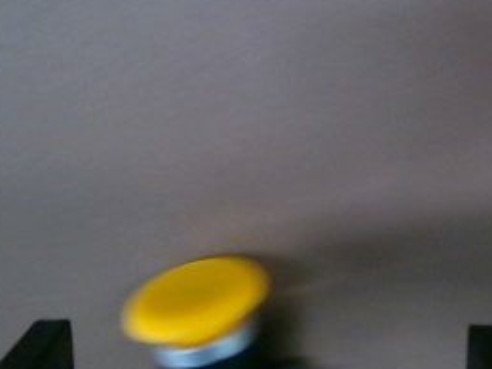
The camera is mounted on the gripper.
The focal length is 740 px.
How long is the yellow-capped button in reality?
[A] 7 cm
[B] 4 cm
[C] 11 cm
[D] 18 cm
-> [B] 4 cm
